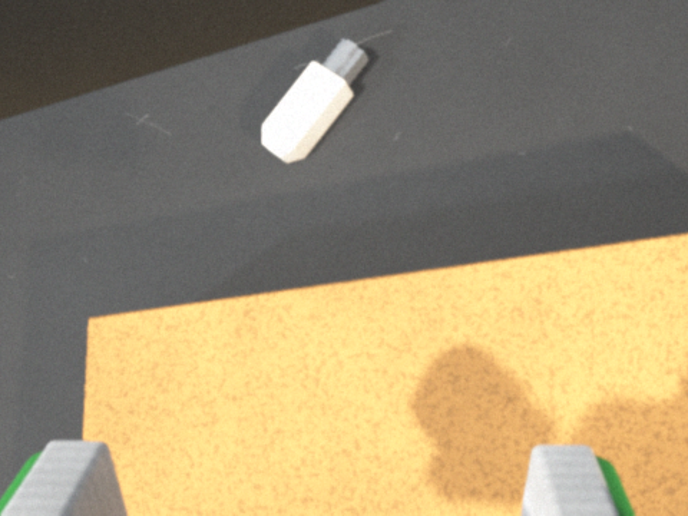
Where along the depth axis is the box located at 492,381, counting from the camera? [inches] Roughly is fine. Tell me briefly. Looks like 7 in.
The plug located at 313,103 — depth? [inches] Roughly is fine. Tell me briefly. Approximately 9 in.
What is the depth value of pixel 436,199? [inches] Roughly is fine. Tell me briefly. Somewhere near 9 in.
